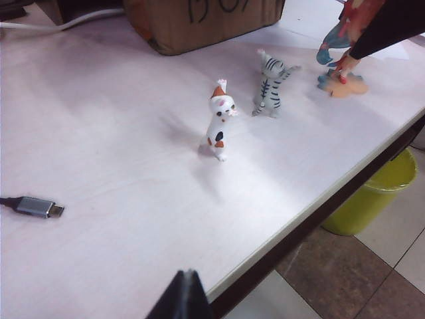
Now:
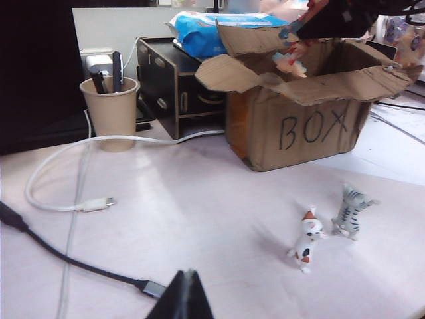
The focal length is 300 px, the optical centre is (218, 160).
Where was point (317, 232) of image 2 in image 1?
[227, 109]
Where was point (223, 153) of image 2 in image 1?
[125, 38]
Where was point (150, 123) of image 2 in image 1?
[25, 8]
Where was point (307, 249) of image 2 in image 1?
[220, 133]
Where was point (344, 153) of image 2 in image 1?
[271, 26]
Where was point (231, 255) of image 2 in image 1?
[134, 153]
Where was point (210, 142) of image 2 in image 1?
[107, 25]
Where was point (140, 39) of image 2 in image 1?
out of view
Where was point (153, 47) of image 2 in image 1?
out of view
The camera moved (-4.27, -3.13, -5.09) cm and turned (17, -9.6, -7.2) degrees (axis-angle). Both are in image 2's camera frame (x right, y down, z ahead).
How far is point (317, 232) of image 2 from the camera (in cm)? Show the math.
In image 1: (227, 109)
Lens distortion: small
With the camera's turn undone = (227, 109) rotated by (-17, 9.6, 7.2) degrees = (279, 203)
Parallax in x = 279 − 317 = -38 px
Pixels from centre = 279 − 218 = 61 px
Depth = (focal length × move right − pixels from centre × move ahead) / parallax = (300 × (-4.27) − 61 × (-5.09)) / (-38) = (-1281 − (-310.49)) / (-38) = -970.51 / (-38) = 25.5 cm
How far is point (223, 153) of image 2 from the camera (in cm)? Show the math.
In image 1: (125, 38)
Lens distortion: small
With the camera's turn undone = (125, 38) rotated by (-17, 9.6, 7.2) degrees = (192, 129)
Parallax in x = 192 − 223 = -31 px
Pixels from centre = 192 − 218 = -26 px
Depth = (focal length × move right − pixels from centre × move ahead) / parallax = (300 × (-4.27) − (-26) × (-5.09)) / (-31) = (-1281 − 132.34) / (-31) = -1413.34 / (-31) = 45.6 cm
